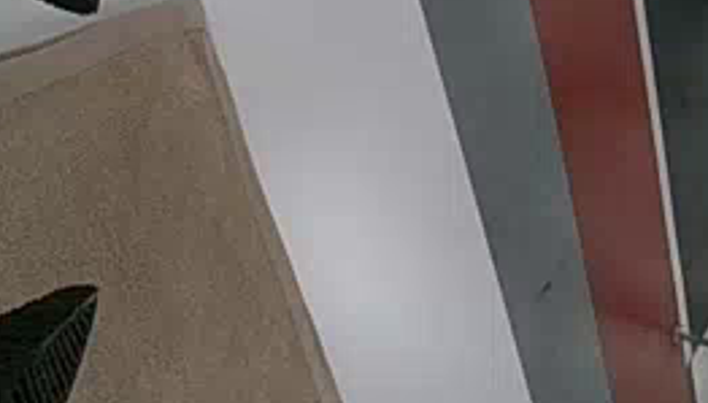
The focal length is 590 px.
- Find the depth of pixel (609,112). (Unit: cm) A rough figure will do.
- Its depth is about 248 cm.
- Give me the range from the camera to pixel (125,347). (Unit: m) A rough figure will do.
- Estimated at 0.29 m.
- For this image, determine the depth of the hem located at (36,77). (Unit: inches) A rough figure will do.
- That's 10 in.
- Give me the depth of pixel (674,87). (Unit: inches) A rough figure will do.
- About 115 in from the camera.
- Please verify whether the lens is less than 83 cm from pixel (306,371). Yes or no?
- yes
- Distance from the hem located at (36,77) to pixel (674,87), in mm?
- Estimated: 3228 mm.
